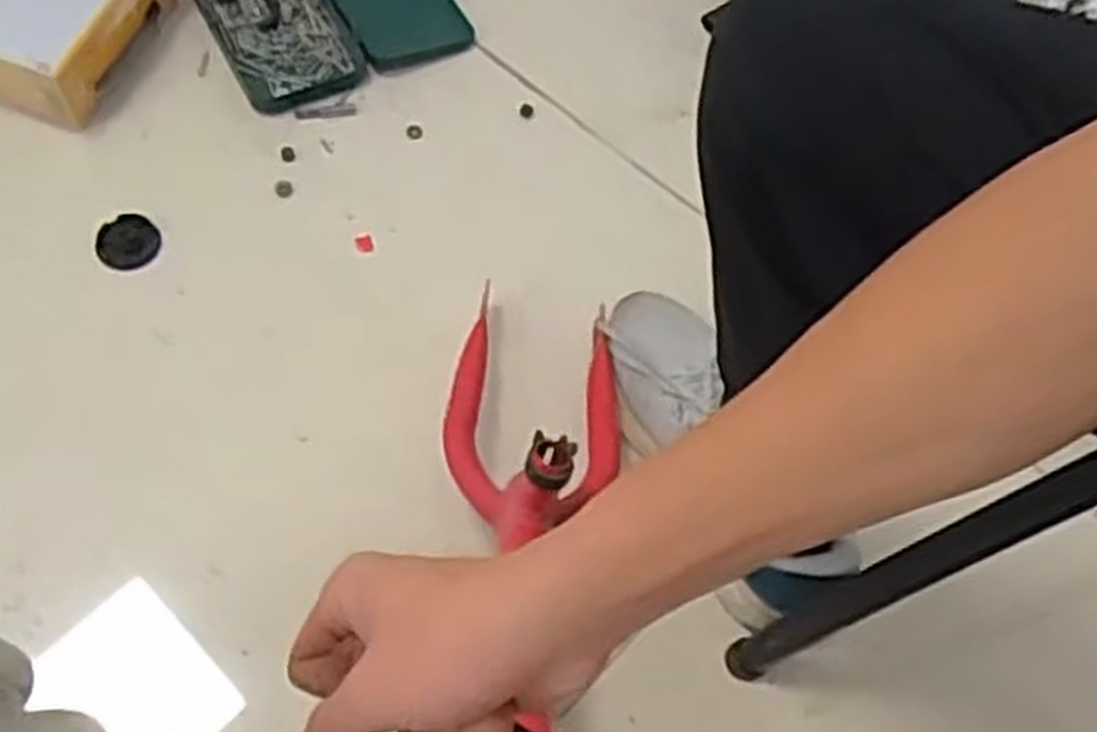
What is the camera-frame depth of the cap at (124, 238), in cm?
96.8
